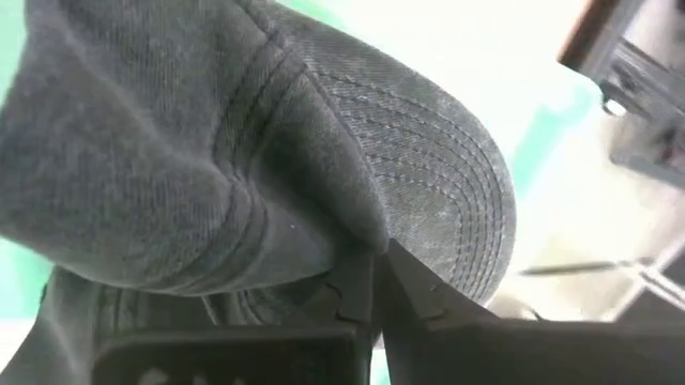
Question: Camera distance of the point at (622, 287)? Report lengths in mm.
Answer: 3576 mm

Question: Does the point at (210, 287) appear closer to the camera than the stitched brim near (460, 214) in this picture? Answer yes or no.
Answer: Yes

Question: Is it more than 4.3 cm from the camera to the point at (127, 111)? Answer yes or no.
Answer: Yes

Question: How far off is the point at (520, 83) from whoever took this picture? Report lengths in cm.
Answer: 21 cm

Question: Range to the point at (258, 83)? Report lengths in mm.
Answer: 92 mm

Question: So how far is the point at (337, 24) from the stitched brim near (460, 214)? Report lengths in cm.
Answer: 9 cm

